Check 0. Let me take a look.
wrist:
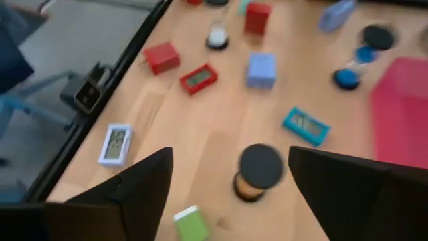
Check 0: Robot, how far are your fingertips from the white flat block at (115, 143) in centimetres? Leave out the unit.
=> 26.7
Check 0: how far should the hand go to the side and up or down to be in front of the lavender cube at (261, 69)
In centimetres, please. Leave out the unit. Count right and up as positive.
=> [7.1, 0.7]
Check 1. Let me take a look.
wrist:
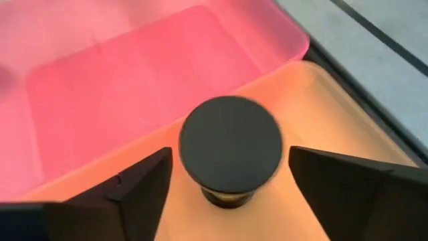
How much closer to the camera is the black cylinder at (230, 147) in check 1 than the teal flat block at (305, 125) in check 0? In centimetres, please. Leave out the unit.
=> 24.1
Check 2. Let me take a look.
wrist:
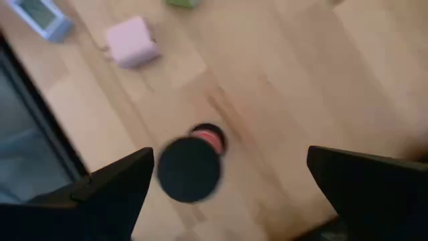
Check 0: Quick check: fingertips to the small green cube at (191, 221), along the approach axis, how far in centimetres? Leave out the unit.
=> 10.2
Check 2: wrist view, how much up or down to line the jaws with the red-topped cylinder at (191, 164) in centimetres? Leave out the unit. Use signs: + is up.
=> -2.2
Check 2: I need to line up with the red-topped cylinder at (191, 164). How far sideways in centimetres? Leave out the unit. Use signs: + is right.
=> -2.5
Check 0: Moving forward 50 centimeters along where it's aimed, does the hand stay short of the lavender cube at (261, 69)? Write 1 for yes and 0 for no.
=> 0
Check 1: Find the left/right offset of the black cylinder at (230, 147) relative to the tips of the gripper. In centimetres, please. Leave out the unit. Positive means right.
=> -0.3
